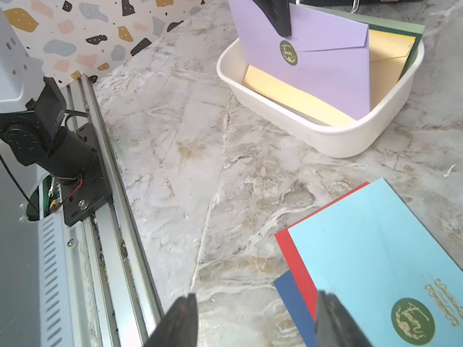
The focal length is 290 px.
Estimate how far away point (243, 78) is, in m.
0.460
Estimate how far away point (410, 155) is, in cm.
31.1
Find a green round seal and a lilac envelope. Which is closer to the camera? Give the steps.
Green round seal: at (412, 319), depth ≈ 22.9 cm
Lilac envelope: at (331, 71), depth ≈ 31.1 cm
Comparison: 22.9 < 31.1
Closer: green round seal
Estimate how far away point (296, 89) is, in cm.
38.3
